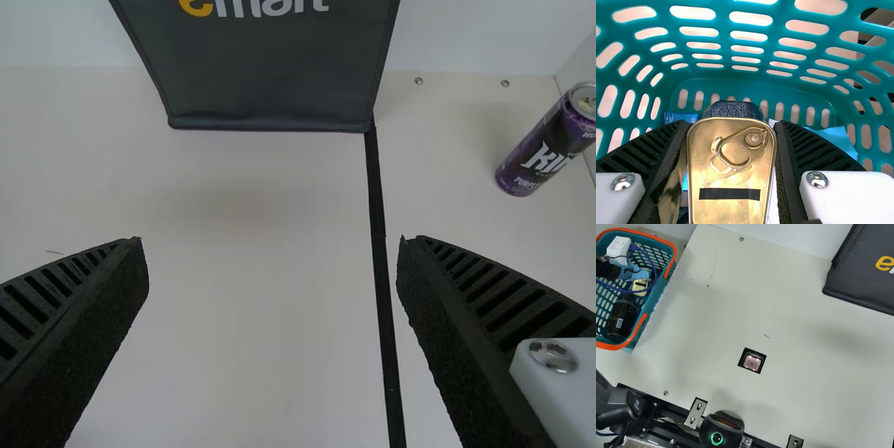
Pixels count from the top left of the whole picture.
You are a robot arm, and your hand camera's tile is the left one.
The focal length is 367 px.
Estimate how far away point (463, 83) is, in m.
0.587
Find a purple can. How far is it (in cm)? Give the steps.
Pixel: (549, 145)
Endpoints: (537, 124), (572, 158)
Apparent span = √((572 - 537)² + (158 - 124)²) = 49 px
Real span ≈ 5.3 cm
Distance from the camera = focal length × real span / apparent span = 367 × 5.3 / 49 = 39.7 cm
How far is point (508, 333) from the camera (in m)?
0.071
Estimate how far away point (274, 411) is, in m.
0.384
